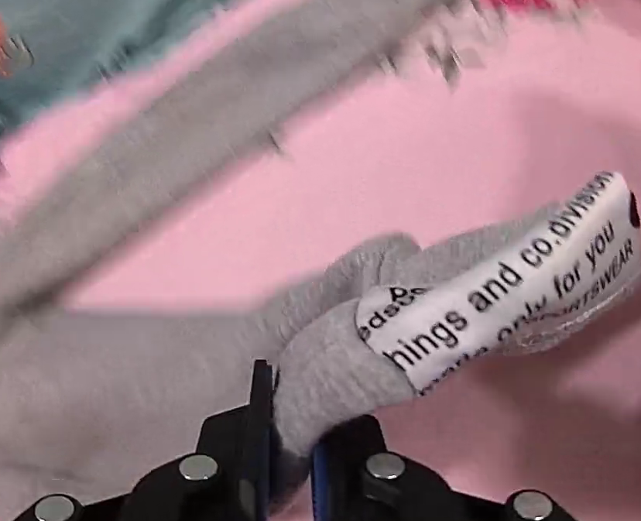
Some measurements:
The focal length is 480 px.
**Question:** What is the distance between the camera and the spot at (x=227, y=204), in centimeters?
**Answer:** approximately 36 cm

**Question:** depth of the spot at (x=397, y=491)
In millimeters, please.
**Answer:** approximately 69 mm

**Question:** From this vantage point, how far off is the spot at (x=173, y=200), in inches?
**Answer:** approximately 15 in

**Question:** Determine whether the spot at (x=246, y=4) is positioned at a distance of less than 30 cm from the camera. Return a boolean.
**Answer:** false

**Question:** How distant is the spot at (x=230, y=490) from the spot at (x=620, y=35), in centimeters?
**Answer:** approximately 38 cm

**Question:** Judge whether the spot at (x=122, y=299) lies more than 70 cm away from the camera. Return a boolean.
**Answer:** false

